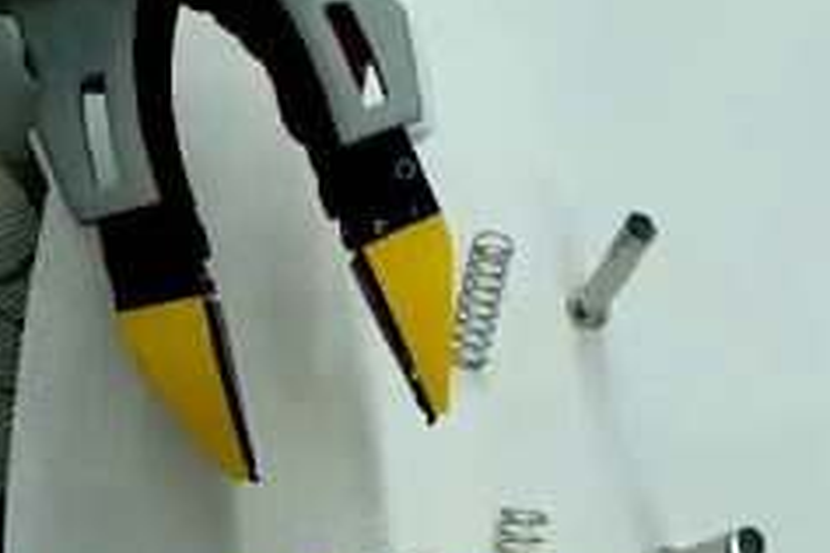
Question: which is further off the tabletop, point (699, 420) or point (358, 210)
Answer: point (358, 210)

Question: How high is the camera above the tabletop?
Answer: 9.5 inches

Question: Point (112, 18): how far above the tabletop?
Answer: 5.2 inches

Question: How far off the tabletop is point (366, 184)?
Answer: 4.2 inches

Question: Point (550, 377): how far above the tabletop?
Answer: 0.0 inches

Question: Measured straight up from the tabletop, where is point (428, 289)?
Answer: 3.7 inches

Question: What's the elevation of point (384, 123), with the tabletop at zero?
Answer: 4.6 inches

